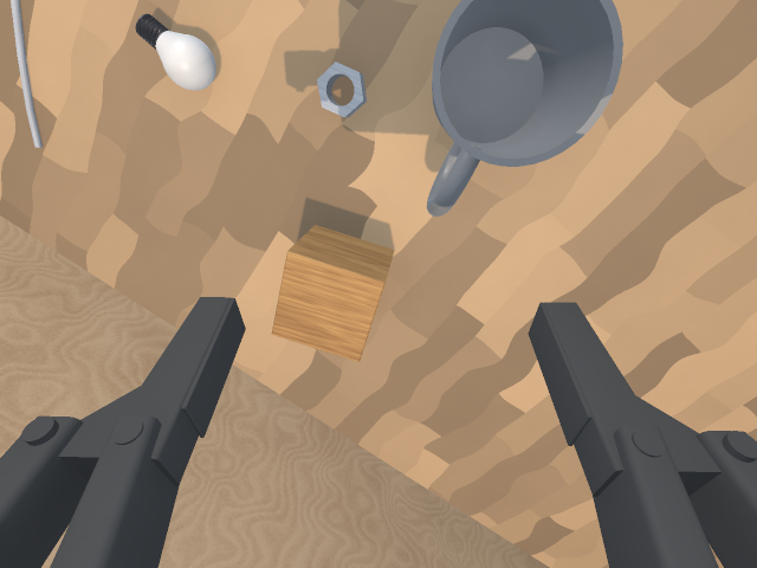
The approach-axis offset between the TCP and the nut at (328, 88) is 18.2 cm.
The lateral offset of the block at (331, 291) from the gripper fingertips is 3.2 cm to the left.
To bring the tool in line with the bulb at (179, 53), nudge it left.
